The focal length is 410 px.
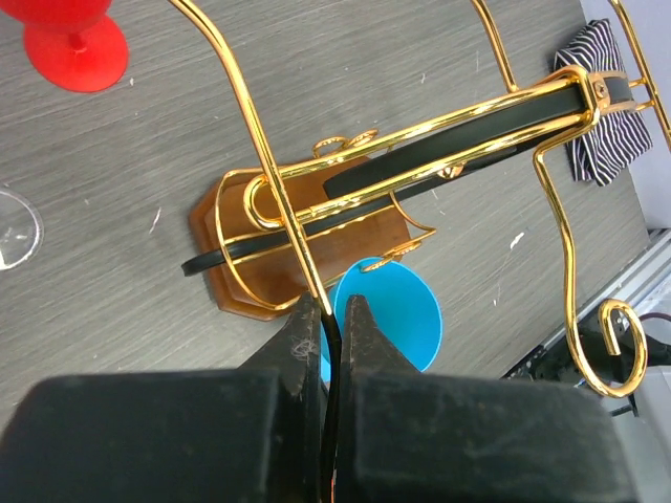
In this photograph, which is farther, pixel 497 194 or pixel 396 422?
pixel 497 194

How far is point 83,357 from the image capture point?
0.35m

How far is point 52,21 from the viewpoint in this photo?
23.5 centimetres

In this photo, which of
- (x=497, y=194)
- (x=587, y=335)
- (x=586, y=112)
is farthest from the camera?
(x=587, y=335)

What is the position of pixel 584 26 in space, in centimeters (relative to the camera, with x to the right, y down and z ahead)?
(37.1, -33.9, 60.6)

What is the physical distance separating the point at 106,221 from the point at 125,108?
0.330ft

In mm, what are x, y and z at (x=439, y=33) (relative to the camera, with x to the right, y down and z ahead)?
(126, -268, 496)

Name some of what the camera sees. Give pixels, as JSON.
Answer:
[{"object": "rack wire", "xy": [239, 93]}]

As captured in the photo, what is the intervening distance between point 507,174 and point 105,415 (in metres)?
0.58

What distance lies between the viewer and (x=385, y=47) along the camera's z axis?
464 millimetres

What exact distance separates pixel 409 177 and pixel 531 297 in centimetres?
49.1

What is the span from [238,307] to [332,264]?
0.10 m

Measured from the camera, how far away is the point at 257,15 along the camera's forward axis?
0.40 metres

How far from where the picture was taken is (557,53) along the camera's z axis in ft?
1.83

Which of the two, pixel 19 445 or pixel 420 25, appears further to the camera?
pixel 420 25

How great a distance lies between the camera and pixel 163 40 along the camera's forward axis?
1.205 feet

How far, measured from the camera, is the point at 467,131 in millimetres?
150

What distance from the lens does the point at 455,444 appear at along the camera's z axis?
0.03 m
